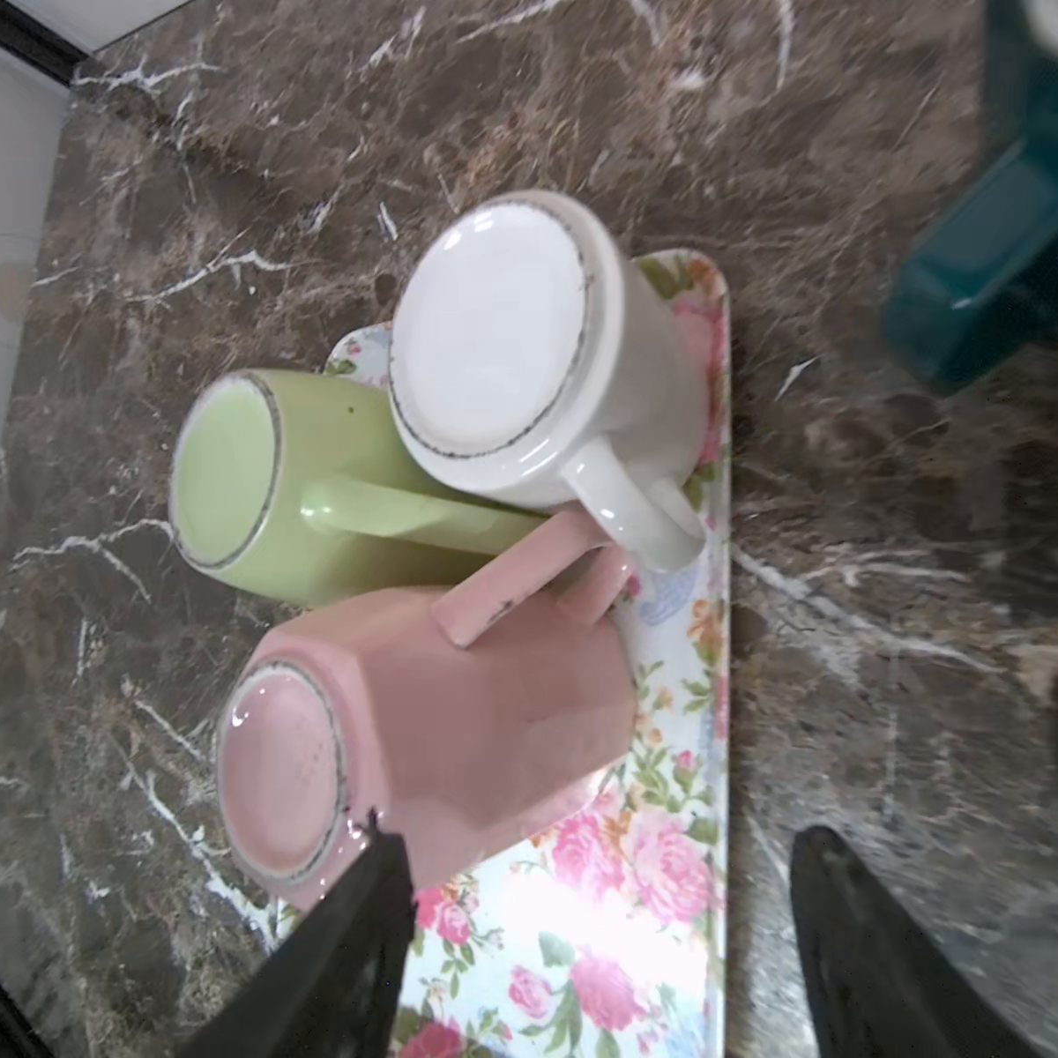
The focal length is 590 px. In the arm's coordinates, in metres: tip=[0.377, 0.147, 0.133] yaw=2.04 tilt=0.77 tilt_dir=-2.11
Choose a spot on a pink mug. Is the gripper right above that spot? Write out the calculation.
Pink mug: pixel (431, 707)
Going straight down, the gripper lands at: (768, 743)
Offset right in the picture ≈ -0.058 m
Offset up in the picture ≈ 0.017 m
Picture right, in the arm's axes = (cos(yaw), sin(yaw)) = (cos(2.04), sin(2.04)) = (-0.452, 0.892)
Picture up, in the arm's axes = (-sin(yaw), cos(yaw)) = (-0.892, -0.452)
Move = offset right × picture right + offset up × picture up = -0.058 × (-0.452, 0.892) + 0.017 × (-0.892, -0.452) = (0.011, -0.059) m
New position = tip + move = (0.377, 0.147) + (0.011, -0.059) = (0.388, 0.088) m
Distance to move = √(0.011² + (-0.059)²) = 0.060 m
Lined up (within 0.02 m)? 0.060 ≥ 0.02, so no
